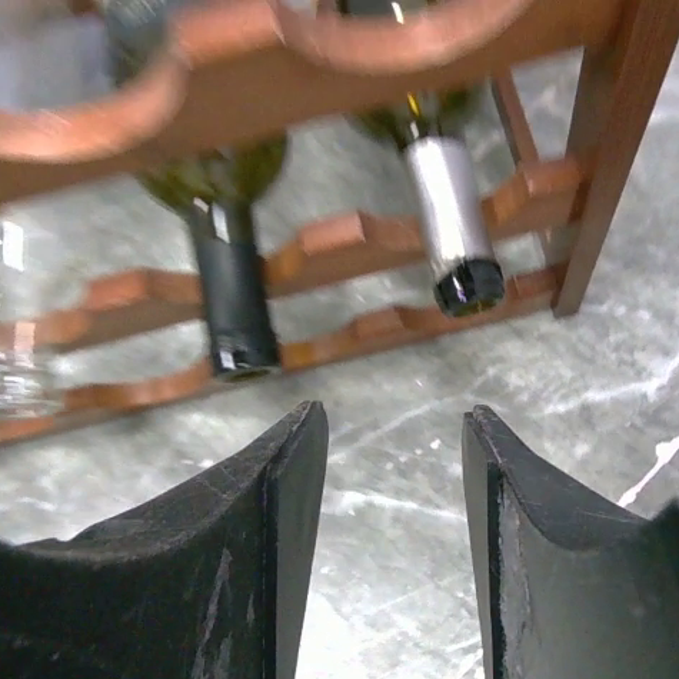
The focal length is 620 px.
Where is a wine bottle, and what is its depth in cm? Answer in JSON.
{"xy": [418, 125], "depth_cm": 25.6}
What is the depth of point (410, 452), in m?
0.378
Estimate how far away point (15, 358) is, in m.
0.263
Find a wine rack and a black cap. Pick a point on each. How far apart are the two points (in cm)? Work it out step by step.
Wine rack: pixel (262, 67), depth ≈ 15.9 cm
Black cap: pixel (468, 292), depth ≈ 24.5 cm
Offset across the image ≈ 7.9 cm
Depth offset = 24.5 - 15.9 = 8.6 cm
Straight-line distance = √(offset across the image² + depth offset²) = √(7.9² + 8.6²) = 11.7 cm
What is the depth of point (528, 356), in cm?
38.7
